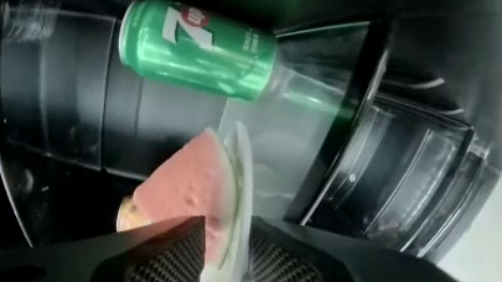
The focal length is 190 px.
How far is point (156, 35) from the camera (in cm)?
10.1
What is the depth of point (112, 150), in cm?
26.8
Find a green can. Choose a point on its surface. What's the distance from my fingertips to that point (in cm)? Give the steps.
Where the fingertips would meet: at (217, 212), depth ~ 10.7 cm
Green can: at (196, 47), depth ~ 11.0 cm
Ahead = object depth - fingertip depth = 11.0 - 10.7 = 0.3 cm
Right of the fingertips ~ -1.3 cm
Down from the fingertips ~ -10.0 cm
Distance = sqrt(ahead**2 + right**2 + down**2) = sqrt(0.3**2 + (-1.3)**2 + (-10.0)**2) = 10.1 cm
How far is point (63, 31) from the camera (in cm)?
19.2
